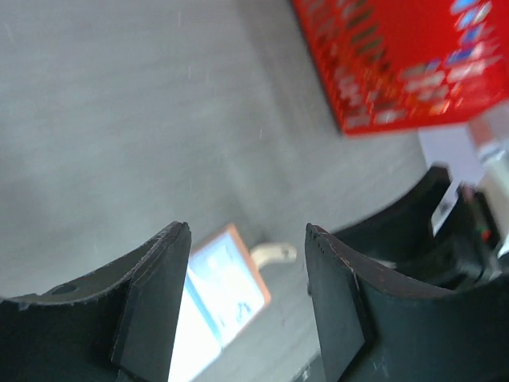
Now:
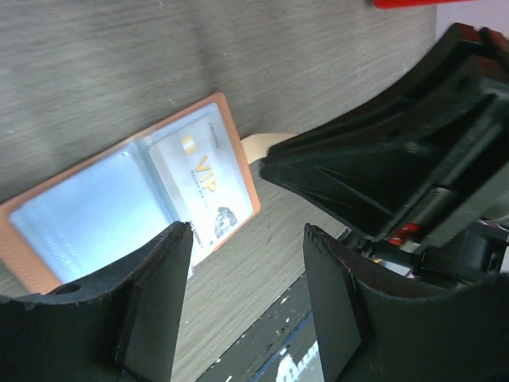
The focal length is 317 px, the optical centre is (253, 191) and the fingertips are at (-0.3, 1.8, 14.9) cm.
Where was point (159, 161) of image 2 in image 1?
[193, 274]
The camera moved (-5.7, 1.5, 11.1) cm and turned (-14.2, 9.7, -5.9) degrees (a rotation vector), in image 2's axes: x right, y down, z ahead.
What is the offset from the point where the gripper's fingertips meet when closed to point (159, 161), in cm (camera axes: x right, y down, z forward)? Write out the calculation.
Match in image 1: (193, 274)
Lens distortion: small
Corrected for the turn = (193, 274) rotated by (14.2, -9.7, 5.9) degrees = (133, 186)
Parallax in x = 133 - 159 = -26 px
Pixels from centre = 133 - 253 = -120 px
Depth = (focal length × move right - pixels from centre × move ahead) / parallax = (317 × (-5.7) - (-120) × 11.1) / (-26) = (-1806.9 - (-1332)) / (-26) = -474.9 / (-26) = 18.3 cm
Right of the camera = (x - centre x) × depth / focal length = (159 - 253) × 18.3 / 317 = -5.4 cm
Down from the camera = (y - centre y) × depth / focal length = (161 - 191) × 18.3 / 317 = -1.7 cm
Offset = (right, down, depth) - fingertips = (-5.4, -1.7, 18.3) - (-0.3, 1.8, 14.9) = (-5.1, -3.5, 3.4) cm
Between the fingers? no
